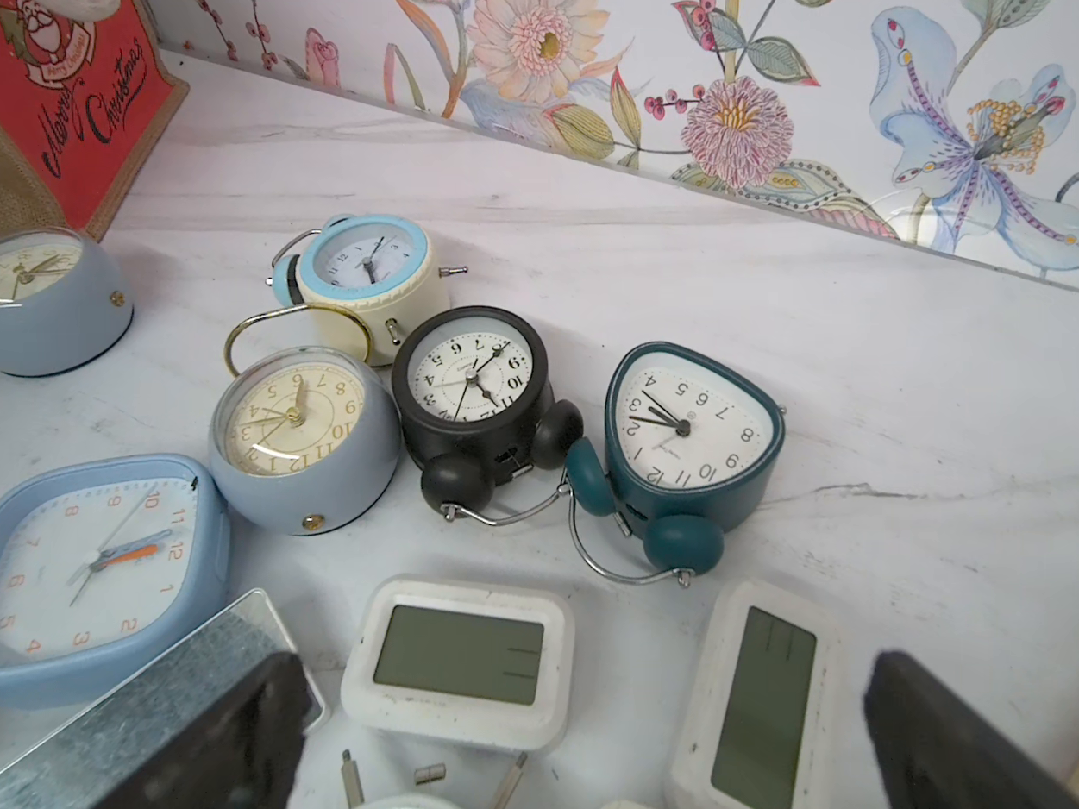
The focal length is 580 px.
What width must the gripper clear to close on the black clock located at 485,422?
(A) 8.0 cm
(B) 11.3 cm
A
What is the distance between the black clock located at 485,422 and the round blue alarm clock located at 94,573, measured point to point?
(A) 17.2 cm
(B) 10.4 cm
A
